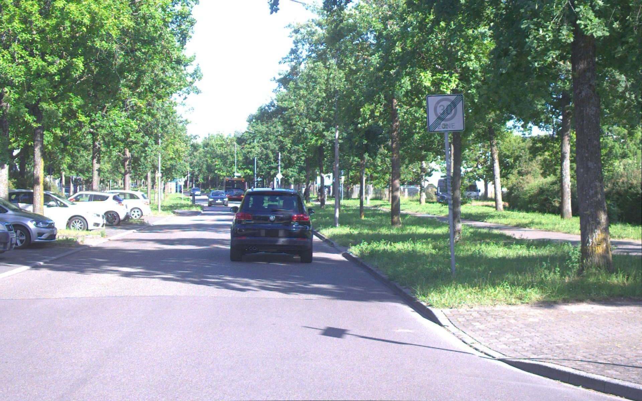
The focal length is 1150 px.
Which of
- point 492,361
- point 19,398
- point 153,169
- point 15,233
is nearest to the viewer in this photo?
point 19,398

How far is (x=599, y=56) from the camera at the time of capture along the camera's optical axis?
16525 millimetres

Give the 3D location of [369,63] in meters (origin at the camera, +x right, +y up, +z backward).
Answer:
(1.89, 4.94, -42.97)

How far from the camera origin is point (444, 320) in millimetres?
14578

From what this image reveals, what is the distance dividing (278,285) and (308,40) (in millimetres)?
19976

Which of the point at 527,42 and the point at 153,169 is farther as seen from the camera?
the point at 153,169

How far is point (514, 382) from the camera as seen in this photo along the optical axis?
392 inches

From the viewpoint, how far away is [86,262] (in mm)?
25627

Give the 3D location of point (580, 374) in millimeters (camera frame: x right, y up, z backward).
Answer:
(2261, -1529, -9890)

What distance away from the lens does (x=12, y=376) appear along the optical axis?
9722 mm

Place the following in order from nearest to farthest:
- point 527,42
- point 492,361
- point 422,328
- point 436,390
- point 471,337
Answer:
point 436,390
point 492,361
point 471,337
point 422,328
point 527,42

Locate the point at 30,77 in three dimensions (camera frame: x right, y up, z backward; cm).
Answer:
(-727, 300, -2893)

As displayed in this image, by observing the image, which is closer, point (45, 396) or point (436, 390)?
point (45, 396)

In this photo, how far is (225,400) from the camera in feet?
28.5

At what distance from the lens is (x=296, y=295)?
699 inches

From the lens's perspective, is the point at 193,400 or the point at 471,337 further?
the point at 471,337

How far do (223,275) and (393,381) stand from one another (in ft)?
38.3

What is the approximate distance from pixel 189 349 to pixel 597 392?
13.1 ft

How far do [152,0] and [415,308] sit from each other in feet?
64.2

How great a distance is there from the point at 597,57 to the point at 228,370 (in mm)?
8791

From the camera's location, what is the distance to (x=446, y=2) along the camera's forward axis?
57.5ft

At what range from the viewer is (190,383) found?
9405 mm

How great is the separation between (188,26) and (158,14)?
1792mm
